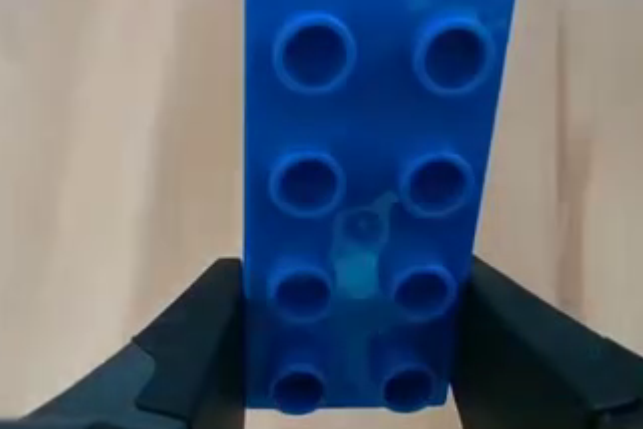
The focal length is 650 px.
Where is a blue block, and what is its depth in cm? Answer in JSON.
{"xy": [373, 39], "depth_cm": 7.9}
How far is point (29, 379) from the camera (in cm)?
29.6
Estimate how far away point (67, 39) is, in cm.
33.8
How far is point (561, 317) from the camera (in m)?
0.08
